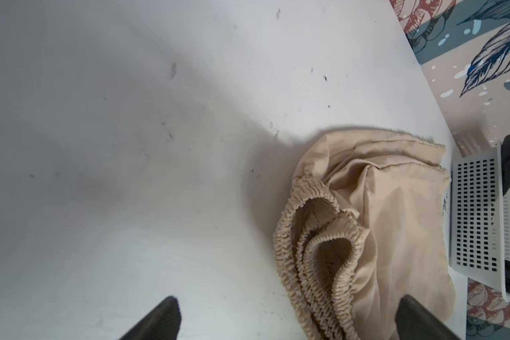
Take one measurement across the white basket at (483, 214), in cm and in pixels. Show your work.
Actual size ≈ 29.3 cm
Edge pixels: (481, 283), (485, 152)
Size in pixels = √((485 - 481)² + (283 - 152)²) = 131 px
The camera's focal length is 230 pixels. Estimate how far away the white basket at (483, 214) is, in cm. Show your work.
Distance = focal length · actual size / size in pixels = 230 · 29.3 / 131 = 51.4 cm
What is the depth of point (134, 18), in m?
0.147
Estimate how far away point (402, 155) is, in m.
0.372
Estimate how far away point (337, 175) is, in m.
0.268
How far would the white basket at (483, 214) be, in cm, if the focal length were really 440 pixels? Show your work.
Distance = focal length · actual size / size in pixels = 440 · 29.3 / 131 = 98.4 cm
